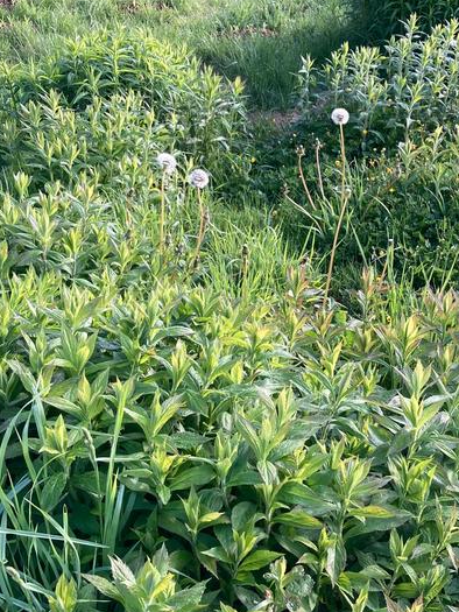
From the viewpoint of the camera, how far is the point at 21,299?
9.38 ft

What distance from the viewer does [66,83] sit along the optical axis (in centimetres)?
511

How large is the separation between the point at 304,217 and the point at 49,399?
2365 millimetres

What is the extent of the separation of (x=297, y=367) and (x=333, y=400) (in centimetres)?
28

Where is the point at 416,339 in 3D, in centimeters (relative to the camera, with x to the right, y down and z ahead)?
(62, 11, 294)

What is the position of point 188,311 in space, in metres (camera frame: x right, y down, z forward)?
(-0.14, 0.02, 3.00)

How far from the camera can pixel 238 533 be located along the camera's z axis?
216 centimetres

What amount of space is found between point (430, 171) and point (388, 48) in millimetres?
1190

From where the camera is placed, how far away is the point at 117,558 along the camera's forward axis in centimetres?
202

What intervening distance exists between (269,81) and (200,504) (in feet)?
14.2

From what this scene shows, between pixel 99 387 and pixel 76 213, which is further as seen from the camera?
pixel 76 213

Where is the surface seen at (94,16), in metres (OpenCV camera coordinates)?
(-1.03, -2.21, 7.02)

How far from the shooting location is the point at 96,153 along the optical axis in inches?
174

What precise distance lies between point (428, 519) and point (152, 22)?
5.58 m

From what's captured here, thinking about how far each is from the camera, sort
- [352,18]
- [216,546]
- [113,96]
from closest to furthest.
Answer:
[216,546] → [113,96] → [352,18]

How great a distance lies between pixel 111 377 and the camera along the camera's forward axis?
105 inches

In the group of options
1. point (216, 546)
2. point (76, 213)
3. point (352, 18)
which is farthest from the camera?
point (352, 18)

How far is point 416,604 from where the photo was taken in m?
1.90

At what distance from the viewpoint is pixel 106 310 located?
9.32ft

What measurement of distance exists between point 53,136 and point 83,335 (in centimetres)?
221

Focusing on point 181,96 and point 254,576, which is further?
point 181,96

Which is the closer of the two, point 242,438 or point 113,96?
point 242,438

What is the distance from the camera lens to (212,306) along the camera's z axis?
9.78 feet
